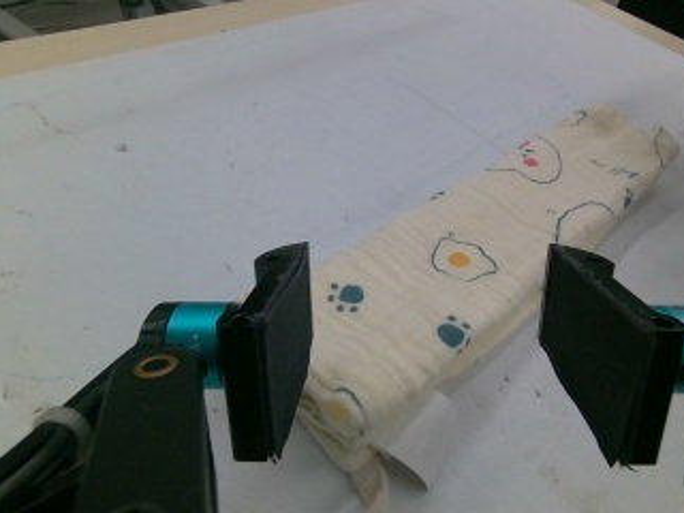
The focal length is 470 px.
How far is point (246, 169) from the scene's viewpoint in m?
0.263

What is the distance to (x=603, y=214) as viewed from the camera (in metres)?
0.234

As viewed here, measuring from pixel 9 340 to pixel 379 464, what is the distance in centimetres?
14.6

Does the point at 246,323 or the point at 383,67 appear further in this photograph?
the point at 383,67

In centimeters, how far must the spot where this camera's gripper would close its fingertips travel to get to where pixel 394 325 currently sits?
6.2

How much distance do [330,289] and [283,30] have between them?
0.271 meters

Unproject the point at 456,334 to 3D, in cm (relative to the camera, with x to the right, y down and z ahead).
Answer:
(4.3, 2.9, 17.0)

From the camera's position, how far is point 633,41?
47.1cm

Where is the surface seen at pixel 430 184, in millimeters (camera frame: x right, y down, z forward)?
(53, -43, 274)

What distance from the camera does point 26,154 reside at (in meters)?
0.252

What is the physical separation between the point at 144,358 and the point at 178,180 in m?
0.195

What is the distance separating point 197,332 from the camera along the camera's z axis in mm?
81

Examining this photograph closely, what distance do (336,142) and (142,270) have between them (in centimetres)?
13.8

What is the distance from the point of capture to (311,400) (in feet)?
0.524

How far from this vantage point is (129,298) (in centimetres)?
20.2

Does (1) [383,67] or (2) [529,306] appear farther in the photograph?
(1) [383,67]

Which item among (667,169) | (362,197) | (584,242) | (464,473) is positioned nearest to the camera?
(464,473)

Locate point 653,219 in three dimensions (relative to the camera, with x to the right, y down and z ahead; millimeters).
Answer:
(198, -24, 278)

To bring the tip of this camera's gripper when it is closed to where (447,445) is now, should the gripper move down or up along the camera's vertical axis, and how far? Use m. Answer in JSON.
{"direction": "down", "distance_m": 0.064}

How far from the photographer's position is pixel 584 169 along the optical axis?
26.7cm

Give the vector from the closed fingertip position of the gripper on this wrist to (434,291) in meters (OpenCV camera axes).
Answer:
(0.019, 0.007, 0.076)

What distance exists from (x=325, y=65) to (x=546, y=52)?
0.221 m

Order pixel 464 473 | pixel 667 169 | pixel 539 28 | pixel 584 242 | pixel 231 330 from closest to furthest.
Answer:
pixel 231 330 < pixel 464 473 < pixel 584 242 < pixel 667 169 < pixel 539 28

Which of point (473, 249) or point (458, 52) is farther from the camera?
point (458, 52)

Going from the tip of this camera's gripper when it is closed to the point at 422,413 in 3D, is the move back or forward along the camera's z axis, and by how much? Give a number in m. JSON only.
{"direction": "forward", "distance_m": 0.056}

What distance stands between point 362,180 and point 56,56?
22.1 cm

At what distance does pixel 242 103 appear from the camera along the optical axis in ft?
0.996
